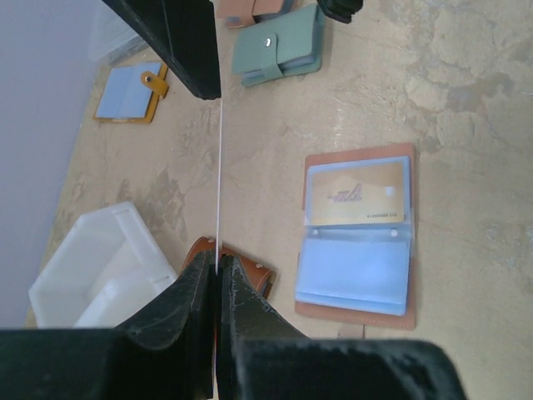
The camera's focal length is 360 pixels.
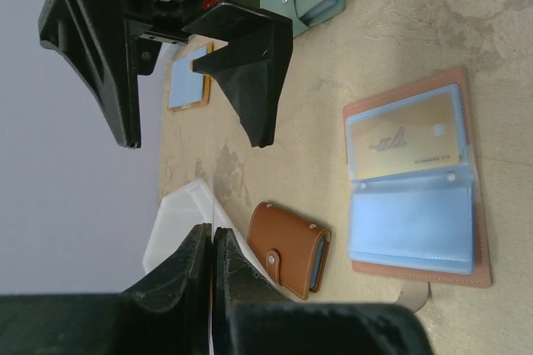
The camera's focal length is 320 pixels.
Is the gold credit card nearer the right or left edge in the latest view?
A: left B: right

B

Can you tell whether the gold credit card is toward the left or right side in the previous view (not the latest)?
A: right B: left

A

